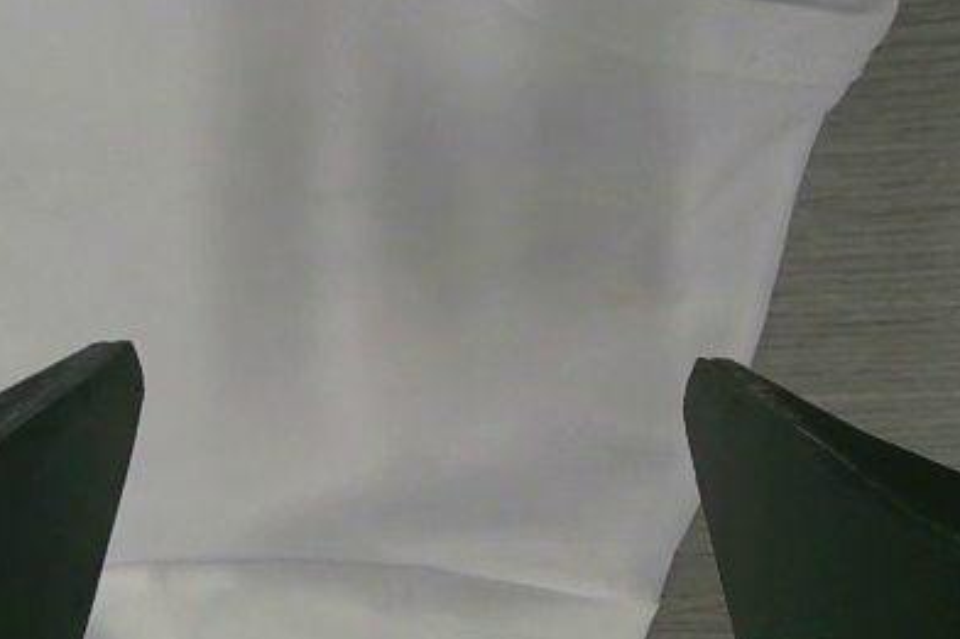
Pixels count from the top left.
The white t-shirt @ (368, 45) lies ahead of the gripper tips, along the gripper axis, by 8.0 cm.
